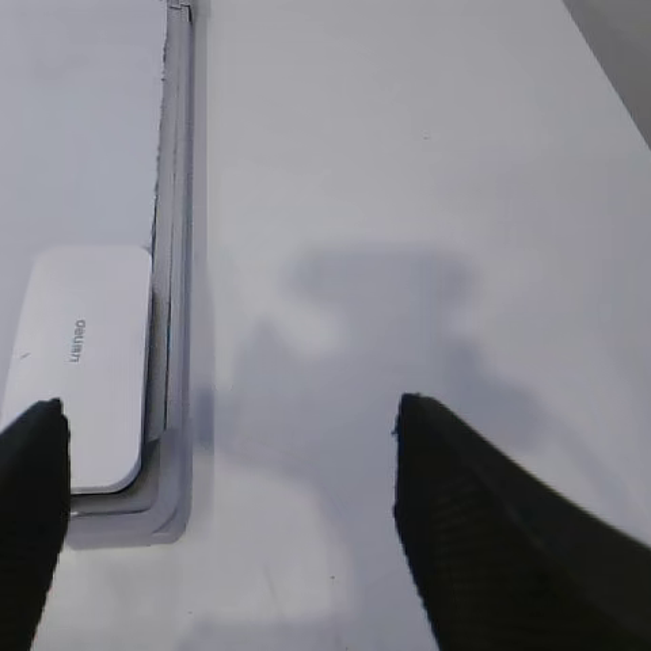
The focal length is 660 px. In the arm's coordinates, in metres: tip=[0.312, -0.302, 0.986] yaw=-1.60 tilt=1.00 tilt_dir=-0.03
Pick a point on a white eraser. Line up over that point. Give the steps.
White eraser: at (84, 322)
Spot straight below the gripper: (224, 606)
Offset right in the picture: about -0.064 m
Offset up in the picture: about 0.118 m
Picture right, in the arm's axes = (cos(yaw), sin(yaw)) = (cos(-1.60), sin(-1.60)) = (-0.029, -1.000)
Picture up, in the arm's axes = (-sin(yaw), cos(yaw)) = (1.000, -0.029)
Move = offset right * picture right + offset up * picture up = -0.064 * (-0.029, -1.000) + 0.118 * (1.000, -0.029) = (0.120, 0.061) m
Target = tip + move = (0.312, -0.302) + (0.120, 0.061) = (0.432, -0.241) m
Length of the move = sqrt(0.120^2 + 0.061^2) = 0.135 m
Lined up to begin with (within 0.02 m)? 0.135 >= 0.02, so no
